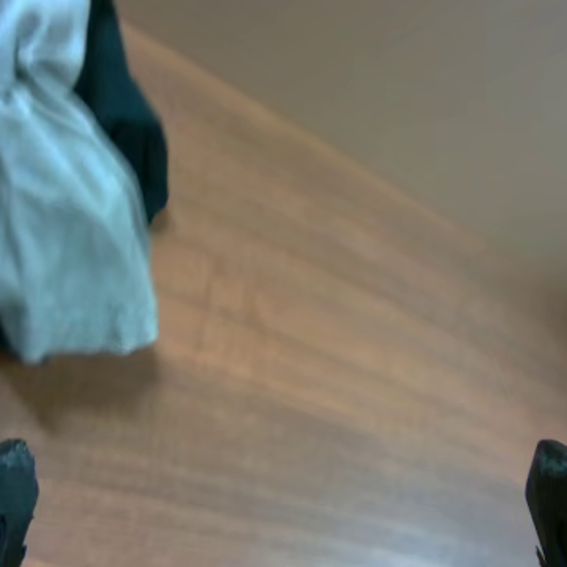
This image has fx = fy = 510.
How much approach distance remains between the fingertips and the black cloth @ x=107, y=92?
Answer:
about 25.1 cm
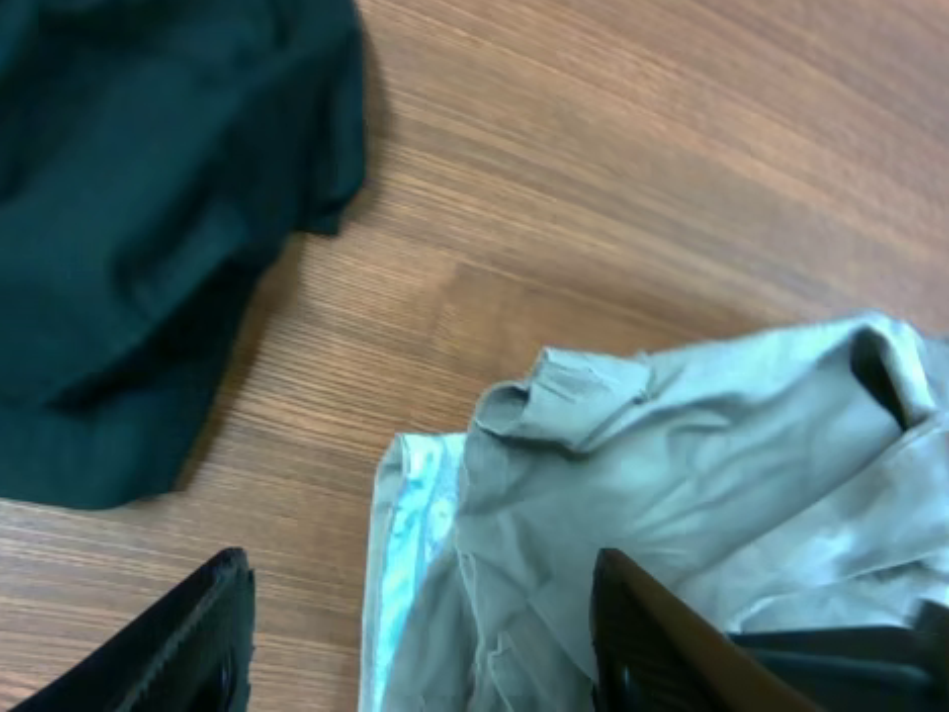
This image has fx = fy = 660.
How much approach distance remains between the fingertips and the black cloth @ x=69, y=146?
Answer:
about 14.1 cm
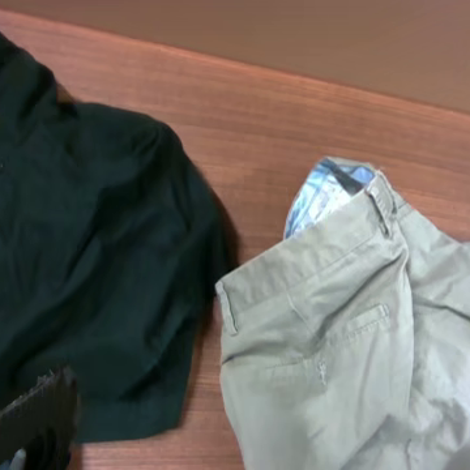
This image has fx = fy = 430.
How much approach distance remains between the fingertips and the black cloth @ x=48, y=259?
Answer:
about 20.1 cm
